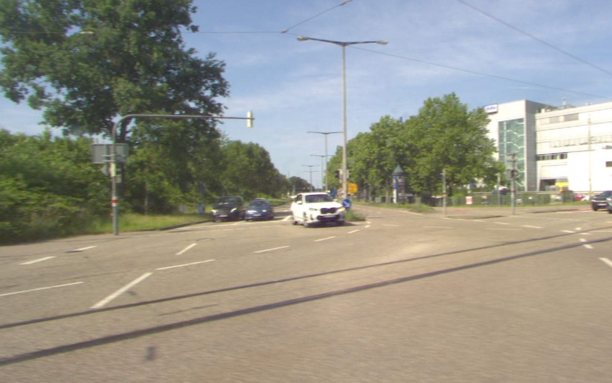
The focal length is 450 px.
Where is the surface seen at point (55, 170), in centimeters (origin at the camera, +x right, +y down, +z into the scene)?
(-1473, -117, 2850)

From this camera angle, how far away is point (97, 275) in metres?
9.52

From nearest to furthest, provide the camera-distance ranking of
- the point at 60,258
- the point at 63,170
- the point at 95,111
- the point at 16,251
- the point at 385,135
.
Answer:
the point at 60,258 < the point at 16,251 < the point at 63,170 < the point at 95,111 < the point at 385,135

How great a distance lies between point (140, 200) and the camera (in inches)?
1705

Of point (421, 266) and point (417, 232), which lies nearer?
point (421, 266)

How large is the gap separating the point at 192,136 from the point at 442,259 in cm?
3288

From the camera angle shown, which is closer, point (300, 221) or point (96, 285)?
point (96, 285)

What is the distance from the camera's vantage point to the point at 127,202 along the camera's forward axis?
38.4 meters

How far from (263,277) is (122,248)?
803 cm

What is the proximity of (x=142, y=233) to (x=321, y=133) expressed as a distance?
136 ft

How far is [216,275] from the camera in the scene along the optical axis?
8.75 metres

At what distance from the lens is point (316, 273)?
8.60 m

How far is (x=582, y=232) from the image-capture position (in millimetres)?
14594

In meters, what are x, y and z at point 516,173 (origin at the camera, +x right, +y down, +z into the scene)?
(15.44, -1.26, 31.49)

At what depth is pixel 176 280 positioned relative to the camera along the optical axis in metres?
8.52

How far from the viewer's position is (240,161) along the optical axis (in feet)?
211

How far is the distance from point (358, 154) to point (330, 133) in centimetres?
1804

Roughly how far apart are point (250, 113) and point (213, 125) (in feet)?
60.6

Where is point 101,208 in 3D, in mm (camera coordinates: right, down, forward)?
(-11420, 966, 26700)

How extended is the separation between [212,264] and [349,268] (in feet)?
10.7

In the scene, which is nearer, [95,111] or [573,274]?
[573,274]

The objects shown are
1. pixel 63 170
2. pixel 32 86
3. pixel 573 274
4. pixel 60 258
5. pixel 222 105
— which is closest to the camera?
pixel 573 274

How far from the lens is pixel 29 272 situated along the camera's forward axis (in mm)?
10409
